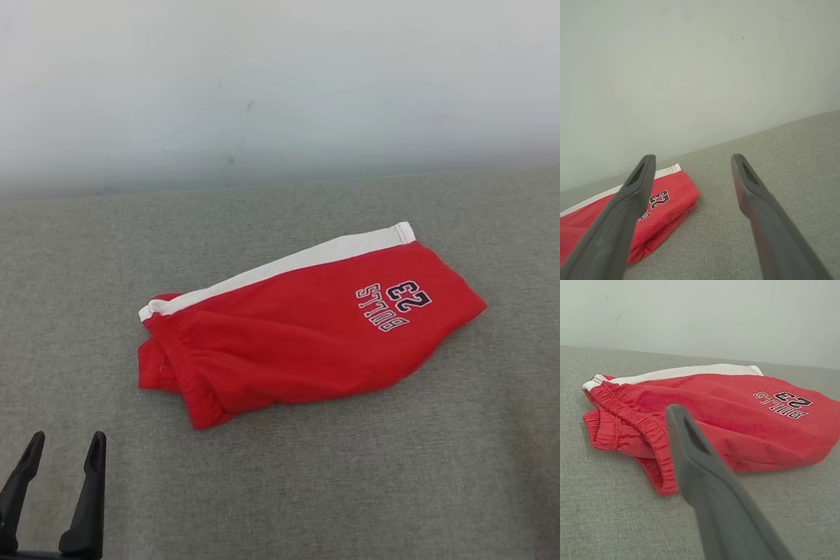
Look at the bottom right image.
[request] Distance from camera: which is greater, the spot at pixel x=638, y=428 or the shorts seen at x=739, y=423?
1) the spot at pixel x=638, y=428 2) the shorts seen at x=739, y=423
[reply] 2
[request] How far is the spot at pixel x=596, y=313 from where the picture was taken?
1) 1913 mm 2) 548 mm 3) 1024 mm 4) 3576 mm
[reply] 2
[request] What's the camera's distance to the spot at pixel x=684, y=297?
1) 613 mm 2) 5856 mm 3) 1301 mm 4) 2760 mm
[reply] 1
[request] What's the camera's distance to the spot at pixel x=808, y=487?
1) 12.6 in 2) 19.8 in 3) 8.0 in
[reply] 1
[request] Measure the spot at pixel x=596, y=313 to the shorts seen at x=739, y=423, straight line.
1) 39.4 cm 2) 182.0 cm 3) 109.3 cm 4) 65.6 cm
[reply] 1
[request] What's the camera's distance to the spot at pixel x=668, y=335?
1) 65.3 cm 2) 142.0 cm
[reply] 1
